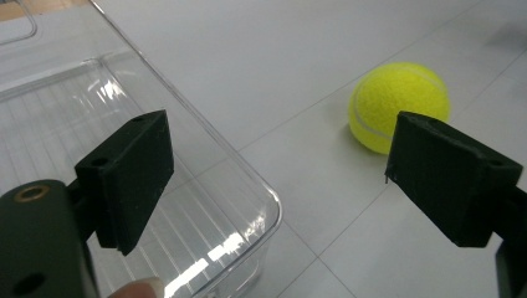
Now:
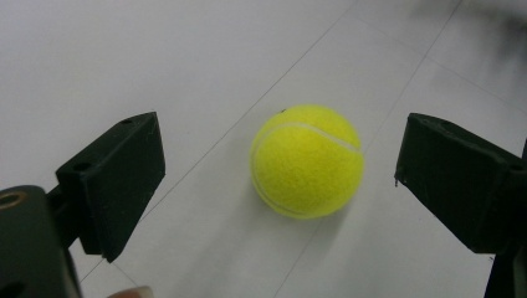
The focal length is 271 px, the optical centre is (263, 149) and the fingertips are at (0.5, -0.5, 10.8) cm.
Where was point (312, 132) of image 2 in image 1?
[410, 71]
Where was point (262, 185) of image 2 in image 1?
[362, 114]
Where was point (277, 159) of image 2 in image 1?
[380, 88]
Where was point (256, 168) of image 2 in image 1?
[358, 101]
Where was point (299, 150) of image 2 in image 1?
[400, 80]
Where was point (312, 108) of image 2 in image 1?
[408, 62]
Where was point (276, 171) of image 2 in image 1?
[378, 97]
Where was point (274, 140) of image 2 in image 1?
[377, 77]
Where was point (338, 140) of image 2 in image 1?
[431, 79]
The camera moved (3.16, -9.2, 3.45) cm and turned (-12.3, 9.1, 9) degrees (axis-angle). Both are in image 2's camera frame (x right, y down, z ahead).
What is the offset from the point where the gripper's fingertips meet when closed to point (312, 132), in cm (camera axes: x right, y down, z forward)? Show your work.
Same point in image 1: (410, 71)
Lens distortion: small
Without the rotation = (410, 71) rotated by (12.3, -9.1, -9) degrees = (351, -9)
Disparity in y = -9 - 132 = -141 px
Pixels from centre = -9 - 149 = -158 px
Depth = (focal length * move down - pixels from centre * move ahead) / disparity = (271 * (-9.2) - (-158) * 3.45) / (-141) = (-2493.2 - (-545.1)) / (-141) = -1948.1 / (-141) = 13.8 cm
Right of the camera = (x - centre x) * depth / focal length = (312 - 263) * 13.8 / 271 = 2.5 cm
Down from the camera = (y - centre y) * depth / focal length = (132 - 149) * 13.8 / 271 = -0.9 cm
Offset = (right, down, depth) - fingertips = (2.5, -0.9, 13.8) - (0.5, -0.5, 10.8) = (2.0, -0.4, 3.0) cm
Is that point where the fingertips would close? no
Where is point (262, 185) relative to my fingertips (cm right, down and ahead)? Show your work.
Same point in image 1: (362, 114)
Lens distortion: small
Without the rotation = (362, 114) rotated by (12.3, -9.1, -9) degrees = (308, 43)
Disparity in y = 43 - 185 = -142 px
Pixels from centre = 43 - 149 = -106 px
Depth = (focal length * move down - pixels from centre * move ahead) / disparity = (271 * (-9.2) - (-106) * 3.45) / (-142) = (-2493.2 - (-365.7)) / (-142) = -2127.5 / (-142) = 15.0 cm
Right of the camera = (x - centre x) * depth / focal length = (262 - 263) * 15.0 / 271 = -0.1 cm
Down from the camera = (y - centre y) * depth / focal length = (185 - 149) * 15.0 / 271 = 2.0 cm
Offset = (right, down, depth) - fingertips = (-0.1, 2.0, 15.0) - (0.5, -0.5, 10.8) = (-0.6, 2.5, 4.2) cm
Is that point where the fingertips would close? no
